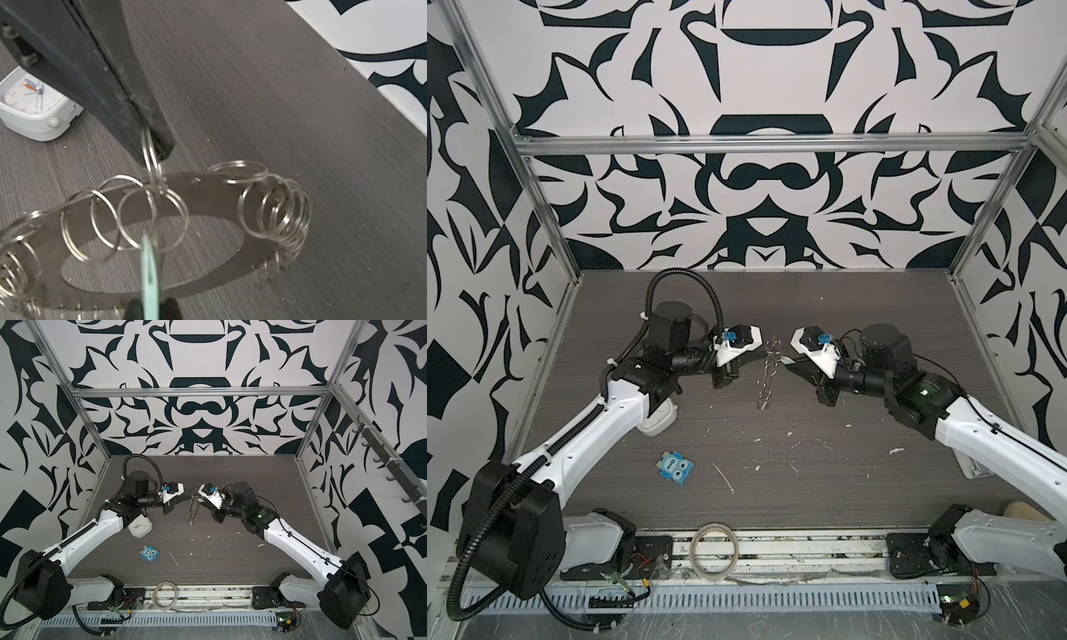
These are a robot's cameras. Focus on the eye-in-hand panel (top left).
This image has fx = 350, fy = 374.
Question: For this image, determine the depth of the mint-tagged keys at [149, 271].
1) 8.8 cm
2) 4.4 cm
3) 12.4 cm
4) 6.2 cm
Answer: 1

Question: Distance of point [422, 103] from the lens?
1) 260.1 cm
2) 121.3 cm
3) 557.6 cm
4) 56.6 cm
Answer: 4

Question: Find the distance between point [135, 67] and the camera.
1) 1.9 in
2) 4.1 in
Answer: 2

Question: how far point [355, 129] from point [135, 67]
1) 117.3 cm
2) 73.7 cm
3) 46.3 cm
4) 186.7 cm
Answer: 3

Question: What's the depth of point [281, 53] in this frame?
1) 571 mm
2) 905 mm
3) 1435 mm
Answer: 1

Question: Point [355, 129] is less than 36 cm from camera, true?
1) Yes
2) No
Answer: 2

